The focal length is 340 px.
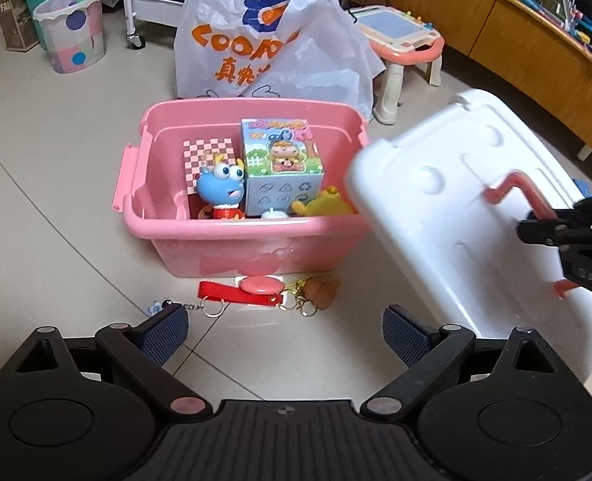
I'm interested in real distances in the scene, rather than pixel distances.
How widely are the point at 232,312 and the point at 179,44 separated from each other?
44.0 centimetres

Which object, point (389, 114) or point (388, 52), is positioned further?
point (389, 114)

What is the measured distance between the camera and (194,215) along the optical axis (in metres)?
0.392

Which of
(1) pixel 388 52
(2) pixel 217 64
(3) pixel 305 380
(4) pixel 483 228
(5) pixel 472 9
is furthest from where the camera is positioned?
(5) pixel 472 9

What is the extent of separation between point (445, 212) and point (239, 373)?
29.2cm

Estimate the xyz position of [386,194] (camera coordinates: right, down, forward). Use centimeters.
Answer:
(6.5, -3.2, 23.3)

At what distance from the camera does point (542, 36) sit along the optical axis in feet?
1.885

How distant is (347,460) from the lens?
47mm

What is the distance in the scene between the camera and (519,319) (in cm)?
20.9

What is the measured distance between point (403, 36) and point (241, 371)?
715 millimetres

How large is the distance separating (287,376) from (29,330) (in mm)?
358

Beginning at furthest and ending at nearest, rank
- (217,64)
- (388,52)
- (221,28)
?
(388,52) > (217,64) > (221,28)

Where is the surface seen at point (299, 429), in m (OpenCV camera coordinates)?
(0.001, 0.035, 0.055)

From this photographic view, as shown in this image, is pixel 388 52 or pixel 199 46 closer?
pixel 199 46

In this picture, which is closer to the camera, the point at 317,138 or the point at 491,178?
the point at 491,178

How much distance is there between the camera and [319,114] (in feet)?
1.368

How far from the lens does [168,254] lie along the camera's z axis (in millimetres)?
357

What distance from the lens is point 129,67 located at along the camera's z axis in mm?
642

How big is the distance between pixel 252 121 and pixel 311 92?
0.199 meters

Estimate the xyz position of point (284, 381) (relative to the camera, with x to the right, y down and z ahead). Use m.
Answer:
(-0.013, 0.170, 0.381)

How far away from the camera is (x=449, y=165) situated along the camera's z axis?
0.243 metres

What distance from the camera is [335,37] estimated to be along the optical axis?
0.474 metres

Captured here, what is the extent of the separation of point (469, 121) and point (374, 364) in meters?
0.310
